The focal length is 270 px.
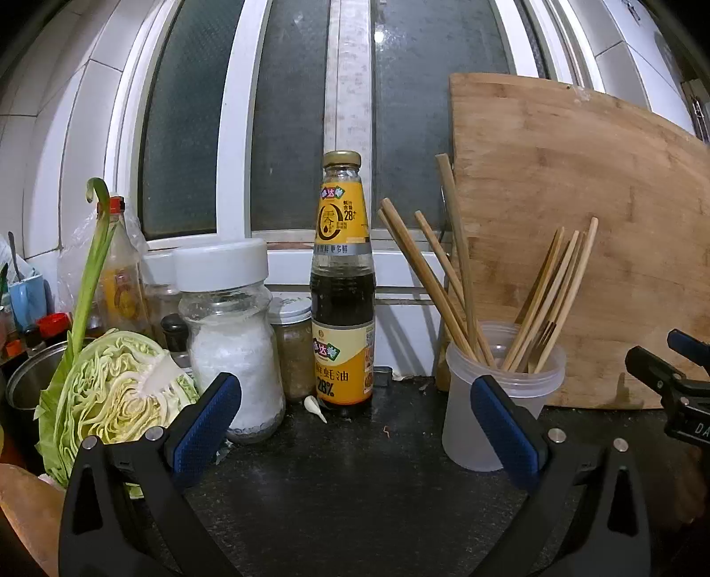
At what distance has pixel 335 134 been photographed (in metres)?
0.277

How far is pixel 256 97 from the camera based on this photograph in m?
0.262

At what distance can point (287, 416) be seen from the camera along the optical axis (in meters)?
0.248

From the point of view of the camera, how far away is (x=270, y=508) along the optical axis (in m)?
0.145

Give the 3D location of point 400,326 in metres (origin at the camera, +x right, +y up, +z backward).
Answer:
(0.054, -0.034, -0.304)

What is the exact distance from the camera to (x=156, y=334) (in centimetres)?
24.0

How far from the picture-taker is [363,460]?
19.7 cm

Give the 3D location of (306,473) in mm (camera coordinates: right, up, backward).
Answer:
(-37, -140, -181)

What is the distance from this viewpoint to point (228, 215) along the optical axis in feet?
0.945

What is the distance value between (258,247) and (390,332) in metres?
0.180

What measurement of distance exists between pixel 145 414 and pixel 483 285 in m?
0.328

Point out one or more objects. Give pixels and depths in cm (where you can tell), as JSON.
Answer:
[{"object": "small spice jar", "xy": [293, 346], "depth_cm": 25.0}, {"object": "translucent plastic cup", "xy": [461, 420], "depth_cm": 17.8}, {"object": "big wooden cutting board", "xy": [636, 222]}, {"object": "metal pot", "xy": [27, 377]}, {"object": "cabbage", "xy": [116, 391]}, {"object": "oyster sauce bottle", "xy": [344, 284], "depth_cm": 21.9}]

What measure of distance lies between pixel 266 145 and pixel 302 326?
221 mm

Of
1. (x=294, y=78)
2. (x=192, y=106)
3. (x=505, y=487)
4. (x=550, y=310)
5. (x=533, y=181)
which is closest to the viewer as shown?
(x=505, y=487)

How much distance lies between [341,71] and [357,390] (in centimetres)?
36.3

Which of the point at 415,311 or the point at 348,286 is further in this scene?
the point at 415,311

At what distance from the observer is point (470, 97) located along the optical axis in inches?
9.13

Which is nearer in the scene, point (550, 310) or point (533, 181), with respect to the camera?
point (550, 310)
